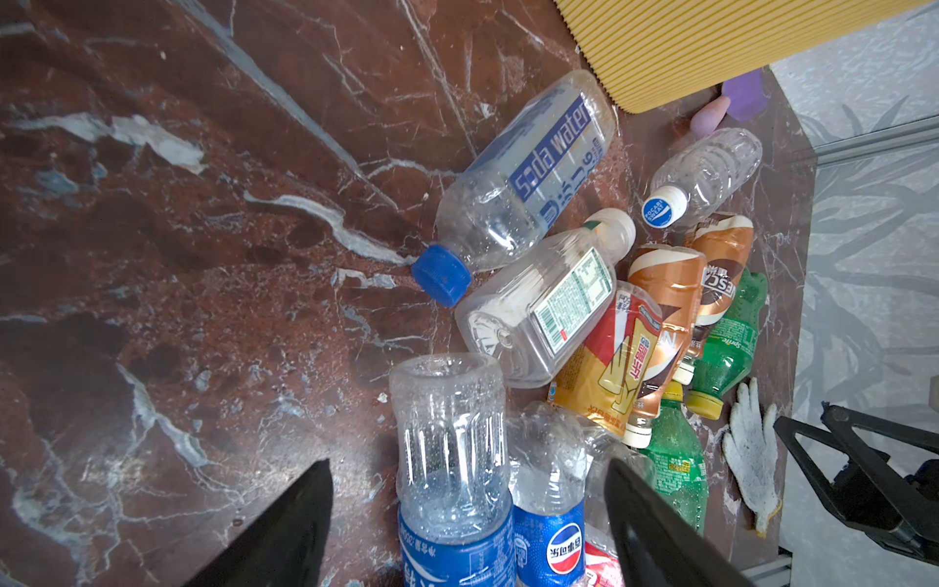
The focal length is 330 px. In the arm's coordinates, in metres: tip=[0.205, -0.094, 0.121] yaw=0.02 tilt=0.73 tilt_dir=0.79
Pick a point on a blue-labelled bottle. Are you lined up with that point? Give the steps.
Blue-labelled bottle: at (448, 390)
Where the gripper would land if it went straight down: (357, 390)
Error right in the image ~ 0.027 m
Error up in the image ~ 0.008 m
Image right, in the arm's axes = (cos(yaw), sin(yaw)) = (cos(0.02), sin(0.02)) = (1.000, 0.020)
Image up, in the arm's axes = (-sin(yaw), cos(yaw)) = (-0.020, 1.000)
Move = error right * image right + error up * image up = 0.027 * (1.000, 0.020) + 0.008 * (-0.020, 1.000) = (0.027, 0.009) m
Goal = tip + move = (0.205, -0.094) + (0.027, 0.009) = (0.232, -0.085) m
Distance to move = sqrt(0.027**2 + 0.009**2) = 0.028 m
Lined up (within 0.02 m)? 0.028 >= 0.02, so no
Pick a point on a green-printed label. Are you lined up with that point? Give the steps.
Green-printed label: at (738, 335)
Where the gripper would land if it went straight down: (357, 390)
Error right in the image ~ 0.365 m
Error up in the image ~ 0.013 m
Image right, in the arm's axes = (cos(yaw), sin(yaw)) = (cos(0.02), sin(0.02)) = (1.000, 0.020)
Image up, in the arm's axes = (-sin(yaw), cos(yaw)) = (-0.020, 1.000)
Move = error right * image right + error up * image up = 0.365 * (1.000, 0.020) + 0.013 * (-0.020, 1.000) = (0.365, 0.020) m
Goal = tip + move = (0.205, -0.094) + (0.365, 0.020) = (0.570, -0.074) m
Distance to move = sqrt(0.365**2 + 0.020**2) = 0.366 m
Lined up (within 0.02 m)? 0.366 >= 0.02, so no
